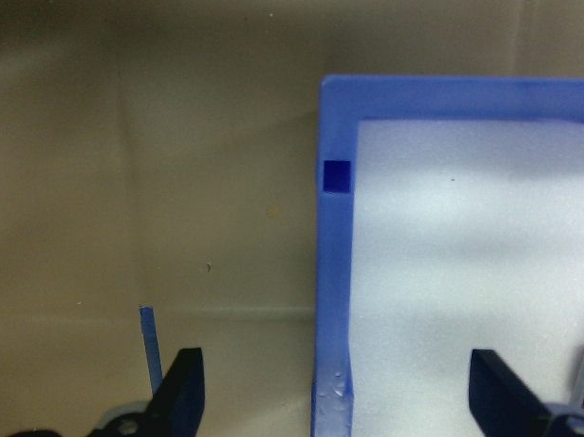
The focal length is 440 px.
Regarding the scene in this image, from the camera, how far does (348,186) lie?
13.1 cm

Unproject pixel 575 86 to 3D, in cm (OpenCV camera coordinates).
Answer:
(7.9, -3.7, 12.0)

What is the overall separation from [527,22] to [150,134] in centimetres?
22.5

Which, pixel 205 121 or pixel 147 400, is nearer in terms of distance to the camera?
pixel 205 121

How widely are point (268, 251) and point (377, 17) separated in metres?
0.154

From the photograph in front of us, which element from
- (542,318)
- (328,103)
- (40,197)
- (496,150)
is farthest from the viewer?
(40,197)

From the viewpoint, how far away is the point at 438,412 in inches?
11.39

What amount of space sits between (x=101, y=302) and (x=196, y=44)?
0.610ft

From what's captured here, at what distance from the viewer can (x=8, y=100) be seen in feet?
0.890

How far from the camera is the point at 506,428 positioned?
0.375 ft

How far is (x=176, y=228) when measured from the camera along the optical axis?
0.939 feet

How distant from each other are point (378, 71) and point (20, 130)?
0.738ft

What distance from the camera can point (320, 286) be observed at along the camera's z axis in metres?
0.142

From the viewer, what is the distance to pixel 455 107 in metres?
0.124

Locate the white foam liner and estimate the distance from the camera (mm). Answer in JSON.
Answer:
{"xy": [458, 277], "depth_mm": 262}

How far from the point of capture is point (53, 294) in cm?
30.8

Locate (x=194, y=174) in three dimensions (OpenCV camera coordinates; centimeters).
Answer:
(-6.1, -2.8, 27.5)

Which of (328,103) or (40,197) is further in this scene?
(40,197)
